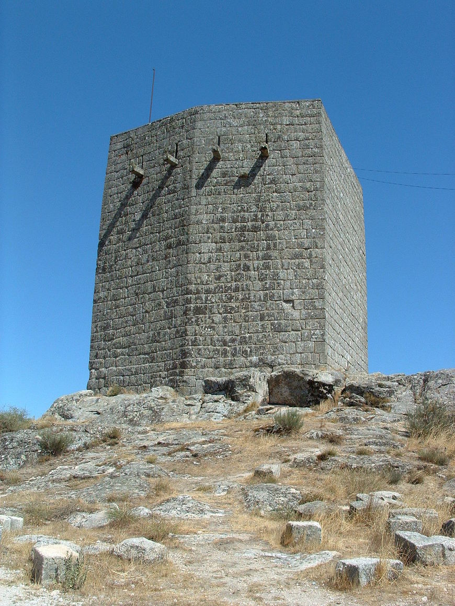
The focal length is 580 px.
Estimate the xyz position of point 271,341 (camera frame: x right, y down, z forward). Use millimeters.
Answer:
(924, 824, 12312)

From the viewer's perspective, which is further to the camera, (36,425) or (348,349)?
(348,349)

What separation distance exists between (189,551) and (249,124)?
1099cm

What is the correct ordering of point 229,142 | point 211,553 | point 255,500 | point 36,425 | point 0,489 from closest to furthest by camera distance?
point 211,553 < point 255,500 < point 0,489 < point 36,425 < point 229,142

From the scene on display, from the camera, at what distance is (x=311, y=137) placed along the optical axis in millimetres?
13430

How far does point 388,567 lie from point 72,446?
6743 mm

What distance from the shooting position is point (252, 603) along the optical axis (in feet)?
11.9

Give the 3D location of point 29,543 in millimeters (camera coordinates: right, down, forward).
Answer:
(-1570, 1906, 4617)

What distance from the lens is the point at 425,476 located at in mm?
6902

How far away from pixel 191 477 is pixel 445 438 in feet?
12.0

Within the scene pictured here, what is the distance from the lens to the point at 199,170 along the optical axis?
45.0ft

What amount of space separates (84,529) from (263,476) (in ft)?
7.98

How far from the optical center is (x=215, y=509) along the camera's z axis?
614 cm

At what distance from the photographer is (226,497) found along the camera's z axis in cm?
661

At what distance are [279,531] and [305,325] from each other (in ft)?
24.1

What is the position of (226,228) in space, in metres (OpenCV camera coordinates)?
(-0.02, -1.69, 13.17)

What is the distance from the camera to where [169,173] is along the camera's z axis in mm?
14133

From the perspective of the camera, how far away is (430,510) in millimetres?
5273

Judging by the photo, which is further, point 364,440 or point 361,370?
point 361,370

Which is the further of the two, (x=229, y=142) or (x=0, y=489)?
(x=229, y=142)

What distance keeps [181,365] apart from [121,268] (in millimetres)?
3266

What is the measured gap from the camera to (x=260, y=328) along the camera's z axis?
12422 millimetres

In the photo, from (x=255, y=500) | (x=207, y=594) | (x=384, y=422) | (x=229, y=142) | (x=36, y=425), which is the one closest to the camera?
(x=207, y=594)
